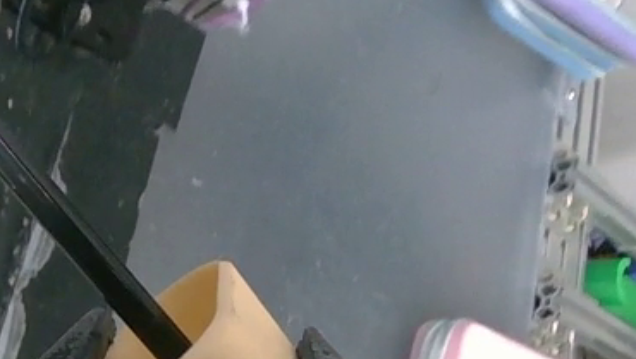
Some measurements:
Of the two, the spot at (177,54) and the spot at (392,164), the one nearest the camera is the spot at (177,54).
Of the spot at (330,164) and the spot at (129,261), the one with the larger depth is the spot at (330,164).
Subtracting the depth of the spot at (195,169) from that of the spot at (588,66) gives 0.265 meters.
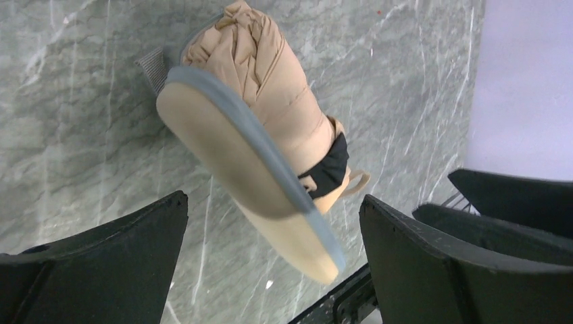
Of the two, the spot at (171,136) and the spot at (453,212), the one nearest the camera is the spot at (453,212).
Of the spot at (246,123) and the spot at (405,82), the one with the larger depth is the spot at (405,82).
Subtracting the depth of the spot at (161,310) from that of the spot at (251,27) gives 0.053 meters.
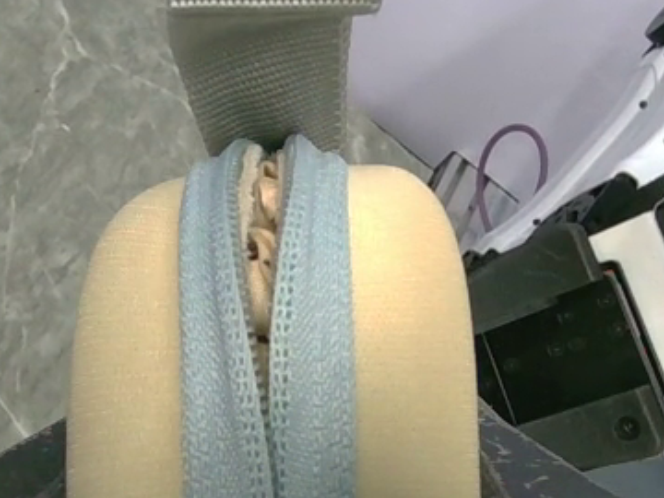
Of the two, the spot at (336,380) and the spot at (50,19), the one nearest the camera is the spot at (336,380).
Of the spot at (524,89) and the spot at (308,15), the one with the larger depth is the spot at (524,89).
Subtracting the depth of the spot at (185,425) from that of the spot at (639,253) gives 0.185 meters.
